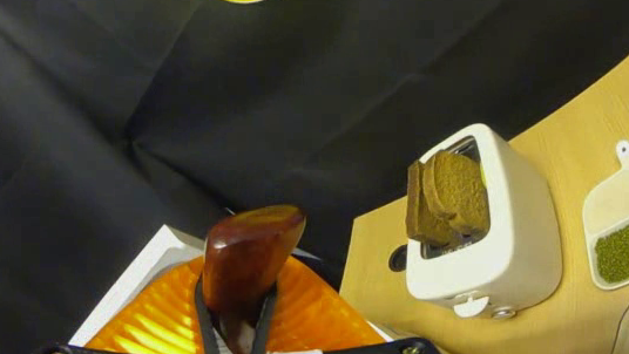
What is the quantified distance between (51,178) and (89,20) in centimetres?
45.2

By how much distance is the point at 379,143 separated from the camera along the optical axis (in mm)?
721

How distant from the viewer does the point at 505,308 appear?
36.6cm

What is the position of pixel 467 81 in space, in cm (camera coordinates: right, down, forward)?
(26.9, -16.6, 59.7)

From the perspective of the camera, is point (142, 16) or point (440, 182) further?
point (142, 16)

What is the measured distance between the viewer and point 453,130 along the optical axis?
2.231 feet

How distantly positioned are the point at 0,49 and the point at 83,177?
482 millimetres

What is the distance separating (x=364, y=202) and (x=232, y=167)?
0.308 metres

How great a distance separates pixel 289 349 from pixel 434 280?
0.318 m

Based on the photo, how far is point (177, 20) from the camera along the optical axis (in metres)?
0.586

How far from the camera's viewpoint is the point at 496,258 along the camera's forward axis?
323mm

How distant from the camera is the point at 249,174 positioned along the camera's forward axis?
85.1 centimetres

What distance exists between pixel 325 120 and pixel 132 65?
1.366 feet

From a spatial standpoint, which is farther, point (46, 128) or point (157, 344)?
point (46, 128)

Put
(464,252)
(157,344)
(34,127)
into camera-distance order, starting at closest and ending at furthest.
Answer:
(157,344) → (464,252) → (34,127)

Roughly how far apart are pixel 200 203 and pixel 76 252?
353 mm

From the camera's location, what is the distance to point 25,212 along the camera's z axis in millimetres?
746

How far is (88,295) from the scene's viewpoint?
2.629 ft

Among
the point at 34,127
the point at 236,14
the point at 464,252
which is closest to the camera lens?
the point at 464,252

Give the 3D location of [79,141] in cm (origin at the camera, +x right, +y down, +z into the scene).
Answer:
(-56.8, -7.6, 80.0)

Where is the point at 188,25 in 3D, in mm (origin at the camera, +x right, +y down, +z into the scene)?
(-218, -300, 592)

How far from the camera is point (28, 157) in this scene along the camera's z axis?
2.446ft

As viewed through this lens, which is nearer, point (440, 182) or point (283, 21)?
point (440, 182)
